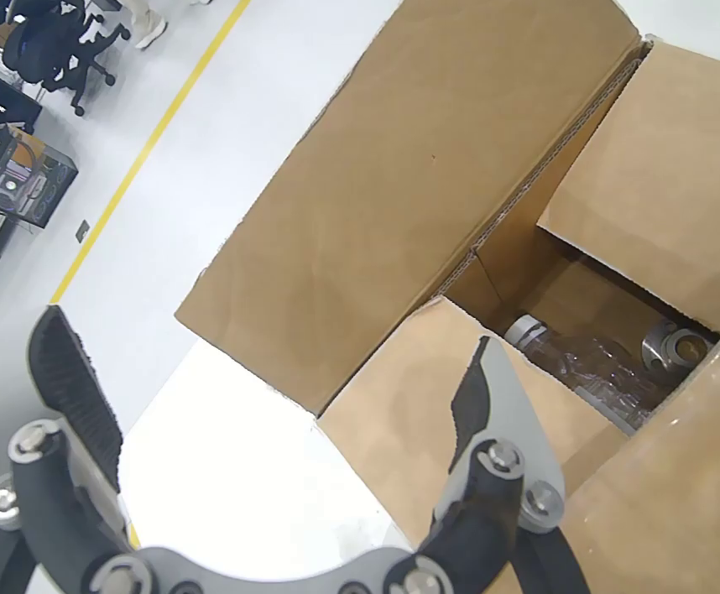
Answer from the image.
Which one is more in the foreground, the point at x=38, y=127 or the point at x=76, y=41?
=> point at x=76, y=41
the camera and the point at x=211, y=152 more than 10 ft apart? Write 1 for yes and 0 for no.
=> 0
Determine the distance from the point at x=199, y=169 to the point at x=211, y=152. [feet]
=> 0.3
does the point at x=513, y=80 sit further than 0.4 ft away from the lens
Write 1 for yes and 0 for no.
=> 1
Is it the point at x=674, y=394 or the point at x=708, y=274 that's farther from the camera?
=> point at x=708, y=274
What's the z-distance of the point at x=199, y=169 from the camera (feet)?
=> 5.4
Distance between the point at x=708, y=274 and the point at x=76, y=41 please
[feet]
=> 10.6
